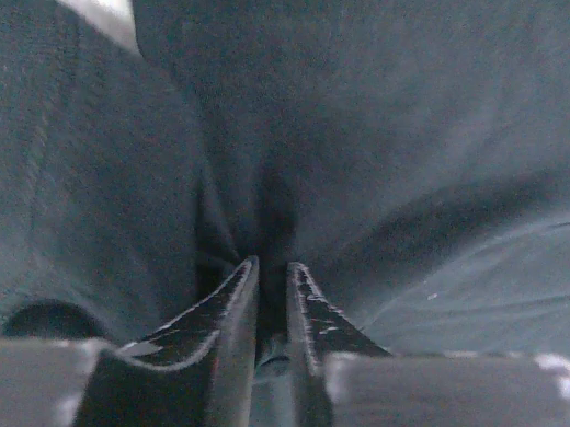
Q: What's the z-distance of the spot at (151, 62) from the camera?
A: about 127 millimeters
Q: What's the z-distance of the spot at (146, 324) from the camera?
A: about 163 millimeters
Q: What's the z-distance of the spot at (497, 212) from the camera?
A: about 182 millimeters
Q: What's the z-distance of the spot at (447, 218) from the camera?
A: about 179 millimeters
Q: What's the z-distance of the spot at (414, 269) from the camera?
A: about 180 millimeters
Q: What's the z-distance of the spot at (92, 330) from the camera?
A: about 160 millimeters
